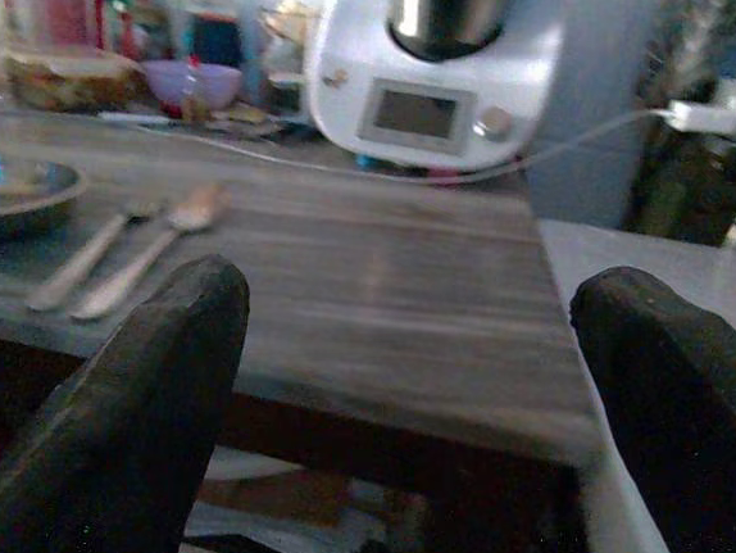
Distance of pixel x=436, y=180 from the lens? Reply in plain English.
Around 57.2 centimetres.

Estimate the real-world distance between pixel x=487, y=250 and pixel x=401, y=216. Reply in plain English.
Close to 8.9 centimetres.

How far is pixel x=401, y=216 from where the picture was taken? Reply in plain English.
It's roughly 47.1 centimetres from the lens.

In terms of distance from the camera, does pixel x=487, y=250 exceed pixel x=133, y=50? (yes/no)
no

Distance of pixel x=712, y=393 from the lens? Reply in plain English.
Close to 6.4 centimetres.

